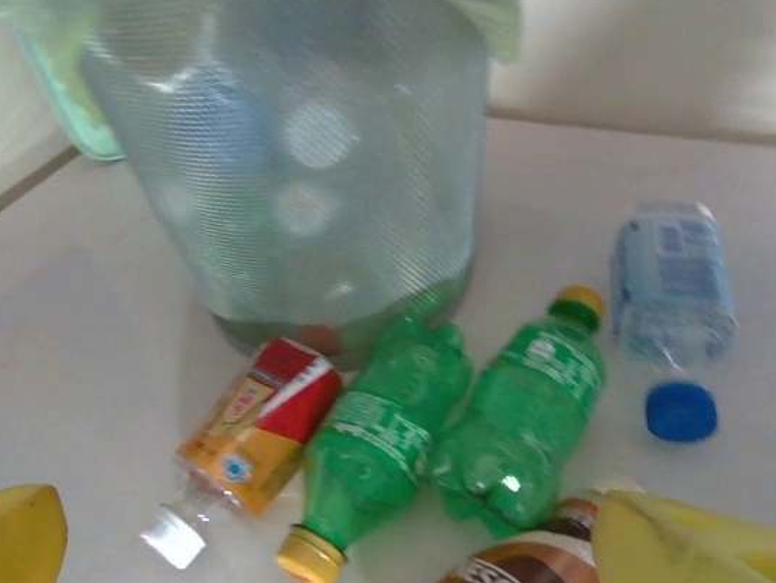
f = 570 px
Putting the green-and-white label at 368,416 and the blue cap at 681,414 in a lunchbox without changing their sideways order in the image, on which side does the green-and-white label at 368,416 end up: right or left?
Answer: Left
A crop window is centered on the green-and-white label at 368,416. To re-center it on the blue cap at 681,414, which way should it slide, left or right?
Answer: Right
